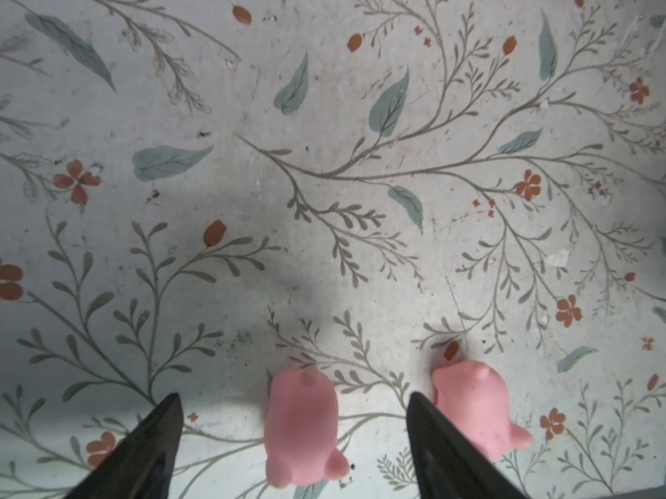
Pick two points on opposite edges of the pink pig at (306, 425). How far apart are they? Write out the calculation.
Physical span ≈ 3.1 cm
Edges: (263, 433), (338, 420)
Span in the image = √((338 − 263)² + (433 − 420)²) = 76 px
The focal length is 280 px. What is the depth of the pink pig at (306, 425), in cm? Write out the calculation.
Depth = focal length × physical span ÷ span in the image = 280 × 3.1 ÷ 76 = 11.4 cm
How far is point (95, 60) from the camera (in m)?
0.106
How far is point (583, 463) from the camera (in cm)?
17.4
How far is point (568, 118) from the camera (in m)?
0.151
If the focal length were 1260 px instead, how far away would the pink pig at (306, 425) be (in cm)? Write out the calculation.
Depth = focal length × physical span ÷ span in the image = 1260 × 3.1 ÷ 76 = 51.4 cm
